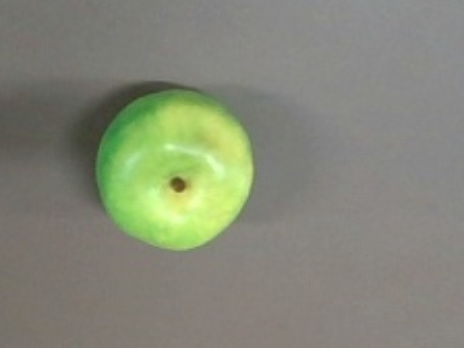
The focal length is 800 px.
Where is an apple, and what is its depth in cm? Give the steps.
Pixel: (177, 152)
Edges: (138, 239), (209, 99)
Apparent size = sqrt((209 - 138)^2 + (239 - 99)^2) = 157 px
True size: about 8.1 cm
Depth = focal length * true size / apparent size = 800 * 8.1 / 157 = 41.3 cm
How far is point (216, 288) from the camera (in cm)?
49.7
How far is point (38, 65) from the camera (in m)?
0.436
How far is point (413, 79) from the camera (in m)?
0.451
